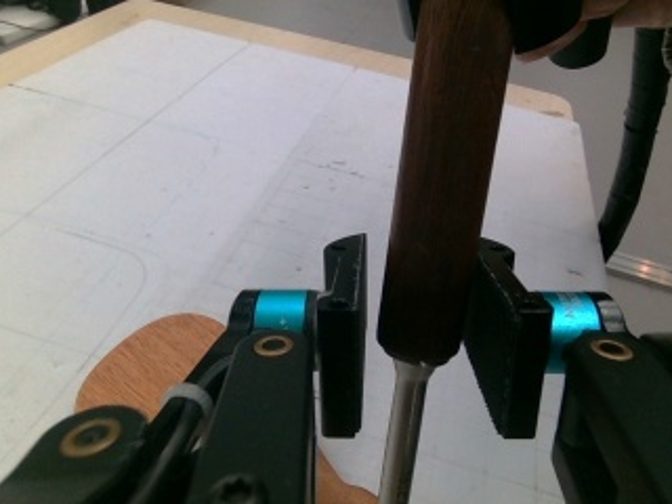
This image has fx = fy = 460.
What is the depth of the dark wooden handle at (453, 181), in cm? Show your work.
Actual size ~ 1.6 cm
Endpoints: (400, 173), (487, 187)
Size in the image = sqrt((487 - 400)**2 + (187 - 173)**2) = 88 px
Distance from the camera = focal length * actual size / size in the image = 460 * 1.6 / 88 = 8.4 cm
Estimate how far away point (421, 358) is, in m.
0.093
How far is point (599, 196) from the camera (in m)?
1.535
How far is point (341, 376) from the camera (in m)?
0.080
